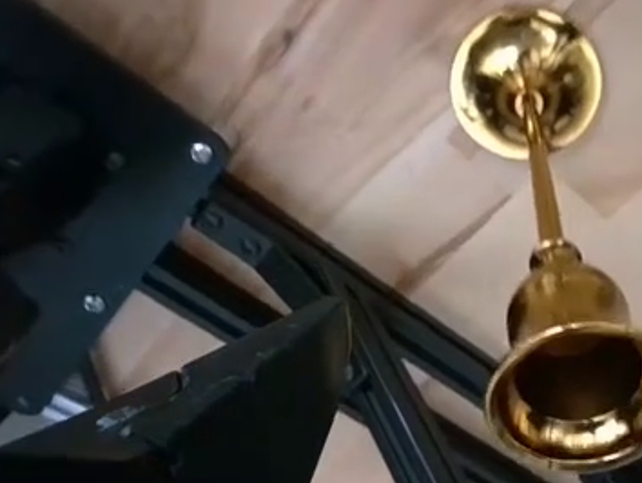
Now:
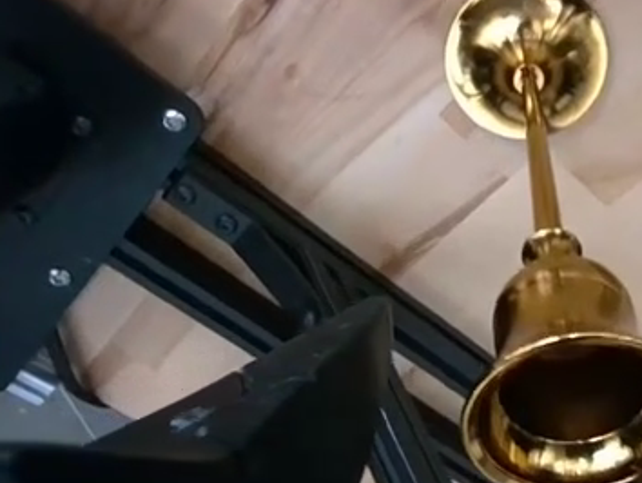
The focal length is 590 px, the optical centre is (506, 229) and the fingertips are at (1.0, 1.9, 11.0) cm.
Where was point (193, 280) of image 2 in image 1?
[219, 303]
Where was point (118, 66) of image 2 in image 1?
[148, 104]
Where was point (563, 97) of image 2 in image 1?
[561, 118]
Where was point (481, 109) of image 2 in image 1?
[485, 132]
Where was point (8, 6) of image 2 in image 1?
[49, 54]
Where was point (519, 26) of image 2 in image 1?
[518, 55]
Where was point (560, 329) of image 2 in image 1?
[564, 320]
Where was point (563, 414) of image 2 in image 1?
[569, 397]
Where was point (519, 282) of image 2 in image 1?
[527, 286]
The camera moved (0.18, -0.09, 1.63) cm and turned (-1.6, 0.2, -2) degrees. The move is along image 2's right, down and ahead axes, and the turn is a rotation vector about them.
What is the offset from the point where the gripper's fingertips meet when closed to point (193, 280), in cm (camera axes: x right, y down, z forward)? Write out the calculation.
In image 1: (219, 303)
Lens distortion: small
Without the rotation = (219, 303) rotated by (1.6, -0.2, 2) degrees = (215, 276)
Parallax in x = 215 - 193 = 22 px
Pixels from centre = 215 - 506 = -291 px
Depth = (focal length · move right - pixels from centre · move ahead) / parallax = (590 · 0.18 - (-291) · 1.63) / 22 = (106.2 - (-474.33)) / 22 = 580.53 / 22 = 26.4 cm
Right of the camera ≈ -14.2 cm
Down from the camera ≈ 2.3 cm
From the fingertips = (right, down, depth) - fingertips = (-14.2, 2.3, 26.4) - (1.0, 1.9, 11.0) = (-15.2, 0.4, 15.4) cm
Between the fingers? no
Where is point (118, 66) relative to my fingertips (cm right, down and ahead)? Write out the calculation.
In image 1: (148, 104)
Lens distortion: small
Without the rotation = (148, 104) rotated by (1.6, -0.2, 2) degrees = (148, 74)
Parallax in x = 148 - 118 = 30 px
Pixels from centre = 148 - 506 = -358 px
Depth = (focal length · move right - pixels from centre · move ahead) / parallax = (590 · 0.18 - (-358) · 1.63) / 30 = (106.2 - (-583.54)) / 30 = 689.74 / 30 = 23.0 cm
Right of the camera ≈ -15.4 cm
Down from the camera ≈ -6.4 cm
From the fingertips = (right, down, depth) - fingertips = (-15.4, -6.4, 23.0) - (1.0, 1.9, 11.0) = (-16.4, -8.3, 12.0) cm
Between the fingers? no
